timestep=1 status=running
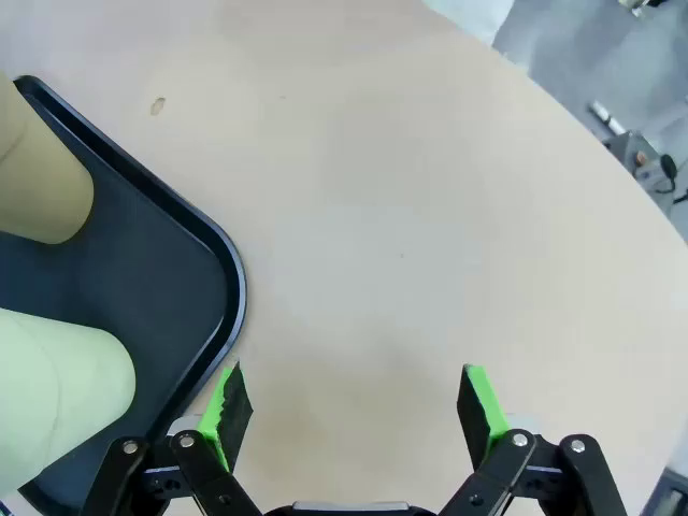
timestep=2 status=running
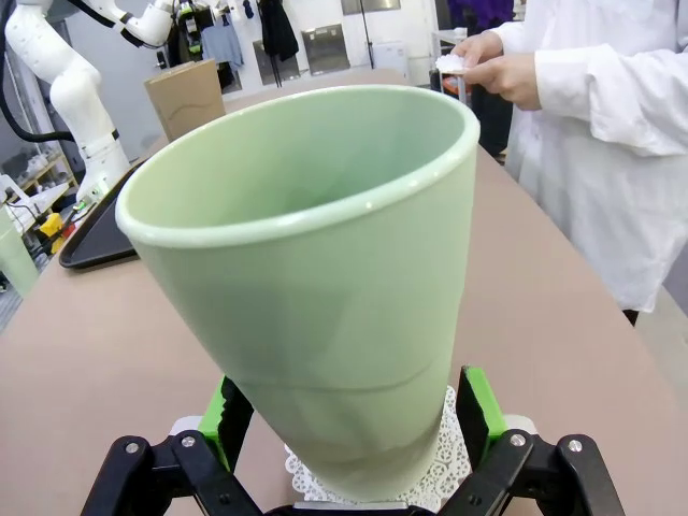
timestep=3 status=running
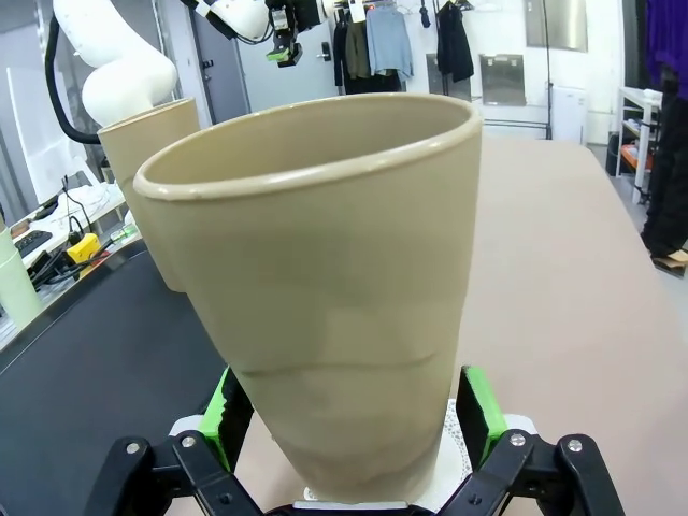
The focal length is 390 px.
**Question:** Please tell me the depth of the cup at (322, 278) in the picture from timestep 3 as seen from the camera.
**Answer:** 0.065 m

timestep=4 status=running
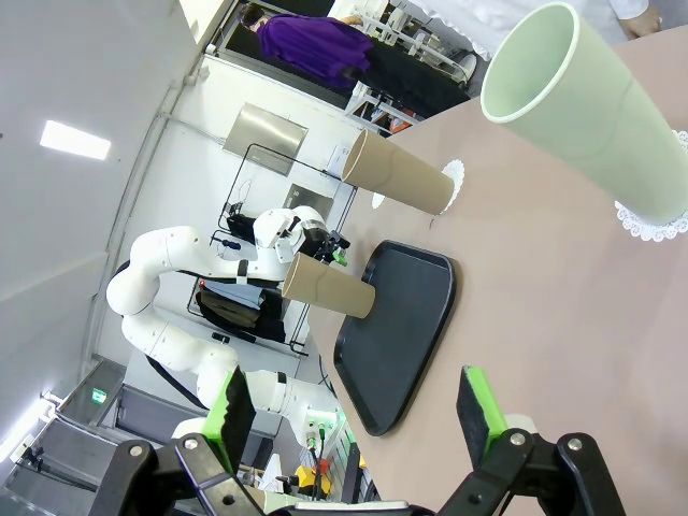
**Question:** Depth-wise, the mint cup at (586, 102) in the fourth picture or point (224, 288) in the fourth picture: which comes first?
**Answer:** the mint cup at (586, 102) in the fourth picture

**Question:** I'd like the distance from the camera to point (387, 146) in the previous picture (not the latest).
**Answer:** 0.111 m

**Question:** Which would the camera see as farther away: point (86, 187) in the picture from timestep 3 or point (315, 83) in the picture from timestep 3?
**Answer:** point (315, 83) in the picture from timestep 3

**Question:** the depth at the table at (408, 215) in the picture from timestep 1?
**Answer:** 0.269 m

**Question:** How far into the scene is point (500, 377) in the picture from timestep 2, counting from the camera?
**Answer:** 0.201 m

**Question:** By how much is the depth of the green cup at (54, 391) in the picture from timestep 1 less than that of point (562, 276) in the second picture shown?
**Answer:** 0.131 m

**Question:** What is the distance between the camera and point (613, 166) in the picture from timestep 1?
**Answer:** 0.309 m

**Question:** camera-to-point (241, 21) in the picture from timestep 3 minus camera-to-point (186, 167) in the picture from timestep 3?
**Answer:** 0.528 m

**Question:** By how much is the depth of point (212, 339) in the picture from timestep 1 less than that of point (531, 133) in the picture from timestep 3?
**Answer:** 3.105 m

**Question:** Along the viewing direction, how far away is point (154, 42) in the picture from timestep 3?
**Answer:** 2.709 m

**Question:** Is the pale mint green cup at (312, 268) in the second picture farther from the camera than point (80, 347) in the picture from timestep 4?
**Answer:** no

